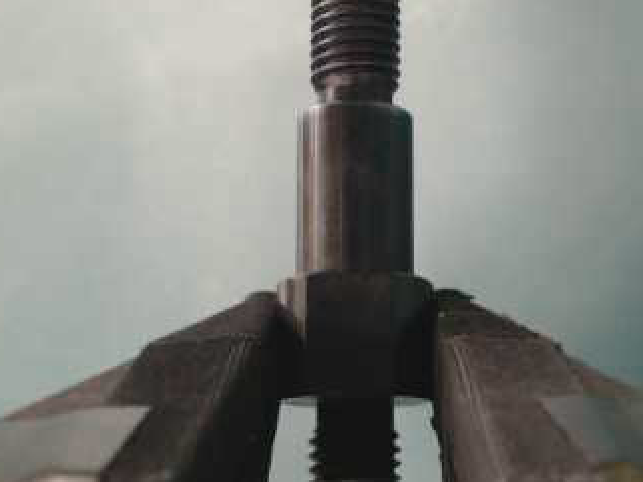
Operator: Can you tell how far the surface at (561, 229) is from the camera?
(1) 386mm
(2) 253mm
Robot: 2
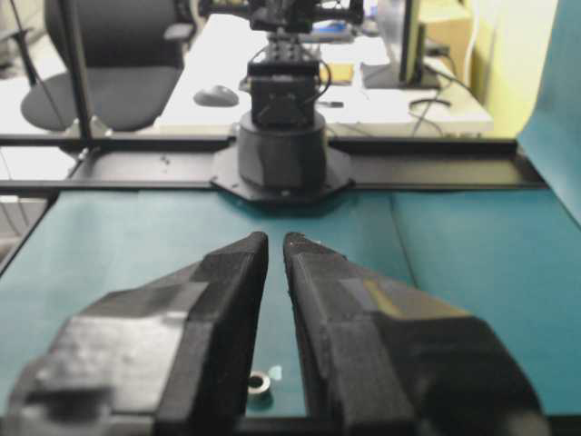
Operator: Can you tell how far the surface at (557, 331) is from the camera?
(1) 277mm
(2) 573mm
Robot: 2
